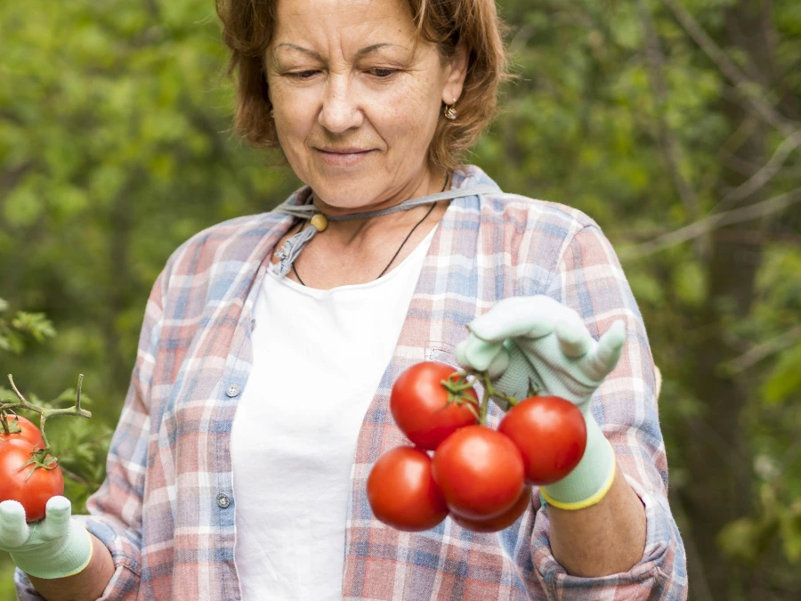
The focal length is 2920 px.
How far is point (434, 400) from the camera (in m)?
1.91
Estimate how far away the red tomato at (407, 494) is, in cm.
190.8
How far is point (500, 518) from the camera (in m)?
1.92
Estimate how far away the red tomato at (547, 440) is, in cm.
188.6
